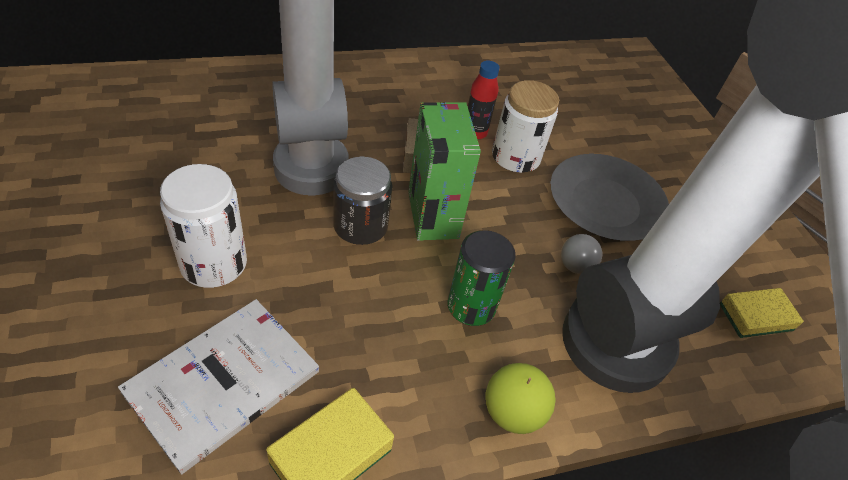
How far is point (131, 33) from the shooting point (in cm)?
239.8

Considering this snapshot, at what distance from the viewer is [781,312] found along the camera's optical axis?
85.7cm

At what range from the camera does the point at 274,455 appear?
0.639m

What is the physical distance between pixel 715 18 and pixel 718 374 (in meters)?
2.730

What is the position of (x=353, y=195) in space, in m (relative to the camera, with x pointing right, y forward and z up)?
(-0.091, 0.806, 0.057)

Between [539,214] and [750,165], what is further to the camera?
[539,214]

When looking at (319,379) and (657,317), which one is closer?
(657,317)

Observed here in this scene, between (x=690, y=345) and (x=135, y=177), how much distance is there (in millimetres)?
817

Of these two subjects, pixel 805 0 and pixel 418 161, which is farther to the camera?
pixel 418 161

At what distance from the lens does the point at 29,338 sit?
2.406 feet

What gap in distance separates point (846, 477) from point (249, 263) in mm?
680

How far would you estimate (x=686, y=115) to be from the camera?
1175 millimetres

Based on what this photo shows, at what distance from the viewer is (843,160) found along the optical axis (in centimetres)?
42.1

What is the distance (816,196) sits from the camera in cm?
159.8

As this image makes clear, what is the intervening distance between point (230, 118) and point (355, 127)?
0.204 metres

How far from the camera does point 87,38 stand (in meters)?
2.346

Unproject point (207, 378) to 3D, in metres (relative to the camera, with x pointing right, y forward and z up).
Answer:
(-0.247, 0.712, -0.158)
